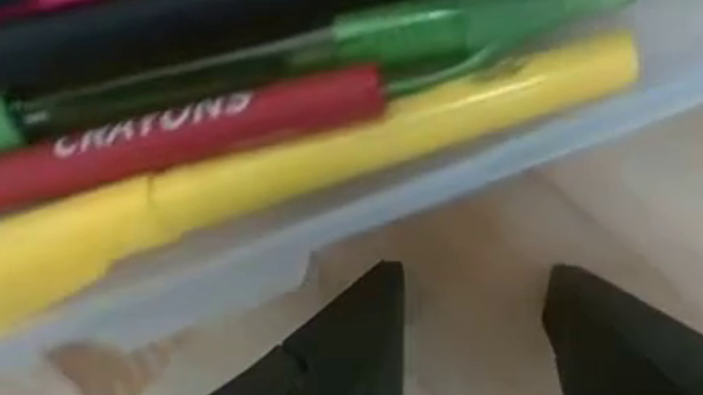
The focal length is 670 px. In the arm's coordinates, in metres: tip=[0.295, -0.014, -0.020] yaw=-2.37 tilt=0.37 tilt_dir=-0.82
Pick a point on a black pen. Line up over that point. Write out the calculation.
Black pen: at (260, 1)
Where the gripper would land: (481, 286)
Gap right in the image ≈ -0.032 m
Gap up in the image ≈ 0.042 m
Image right, in the arm's axes = (cos(yaw), sin(yaw)) = (cos(-2.37), sin(-2.37)) = (-0.717, -0.697)
Image up, in the arm's axes = (-sin(yaw), cos(yaw)) = (0.697, -0.717)
Move = gap right × image right + gap up × image up = -0.032 × (-0.717, -0.697) + 0.042 × (0.697, -0.717) = (0.052, -0.008) m
New position = tip + move = (0.295, -0.014) + (0.052, -0.008) = (0.347, -0.022) m
Length of the move = √(0.052² + (-0.008)²) = 0.053 m
Lined up already (within 0.02 m)? 0.053 ≥ 0.02, so no
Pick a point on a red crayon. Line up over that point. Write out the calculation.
Red crayon: at (315, 103)
Where the gripper would land: (481, 286)
Gap right in the image ≈ -0.024 m
Gap up in the image ≈ 0.028 m
Image right, in the arm's axes = (cos(yaw), sin(yaw)) = (cos(-2.37), sin(-2.37)) = (-0.717, -0.697)
Image up, in the arm's axes = (-sin(yaw), cos(yaw)) = (0.697, -0.717)
Move = gap right × image right + gap up × image up = -0.024 × (-0.717, -0.697) + 0.028 × (0.697, -0.717) = (0.037, -0.003) m
New position = tip + move = (0.295, -0.014) + (0.037, -0.003) = (0.332, -0.017) m
Length of the move = √(0.037² + (-0.003)²) = 0.037 m
Lined up already (within 0.02 m)? 0.037 ≥ 0.02, so no
